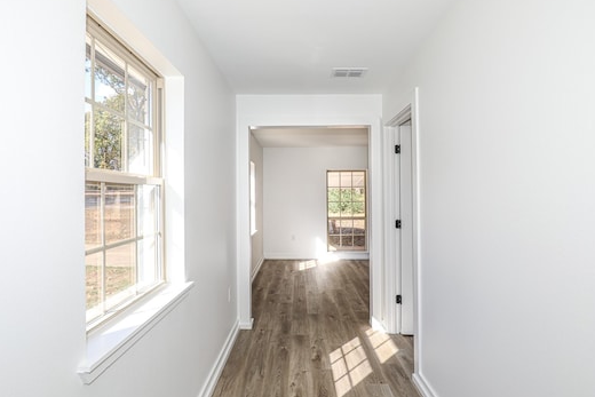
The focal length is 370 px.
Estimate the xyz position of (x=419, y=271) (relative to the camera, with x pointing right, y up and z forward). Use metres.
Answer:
(0.80, -0.48, 2.48)

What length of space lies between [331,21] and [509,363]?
6.10ft

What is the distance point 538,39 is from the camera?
1.26 metres

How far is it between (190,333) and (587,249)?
1.79 m

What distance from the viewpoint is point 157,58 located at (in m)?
1.67

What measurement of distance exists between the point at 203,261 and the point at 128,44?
1327 millimetres

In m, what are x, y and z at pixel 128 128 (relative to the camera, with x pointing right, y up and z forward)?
(-0.74, 0.31, 1.58)

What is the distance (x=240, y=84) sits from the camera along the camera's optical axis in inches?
126

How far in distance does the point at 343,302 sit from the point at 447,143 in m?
2.97

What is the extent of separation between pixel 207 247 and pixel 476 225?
1596mm

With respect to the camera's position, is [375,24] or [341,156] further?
[341,156]

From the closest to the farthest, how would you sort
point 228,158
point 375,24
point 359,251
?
point 375,24 → point 228,158 → point 359,251

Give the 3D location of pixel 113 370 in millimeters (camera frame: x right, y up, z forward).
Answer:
(-612, -571, 1212)

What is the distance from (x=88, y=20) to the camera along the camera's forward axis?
4.07 feet

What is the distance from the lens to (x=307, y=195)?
757 centimetres

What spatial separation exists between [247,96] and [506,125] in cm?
258

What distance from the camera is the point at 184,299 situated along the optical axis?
192 cm

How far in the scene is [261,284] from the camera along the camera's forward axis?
548cm

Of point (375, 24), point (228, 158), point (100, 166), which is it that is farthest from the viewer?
point (228, 158)

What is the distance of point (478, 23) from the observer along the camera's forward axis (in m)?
1.67

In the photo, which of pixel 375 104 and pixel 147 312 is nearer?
pixel 147 312

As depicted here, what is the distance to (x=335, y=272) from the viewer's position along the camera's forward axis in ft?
20.6

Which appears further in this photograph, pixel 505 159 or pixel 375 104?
pixel 375 104
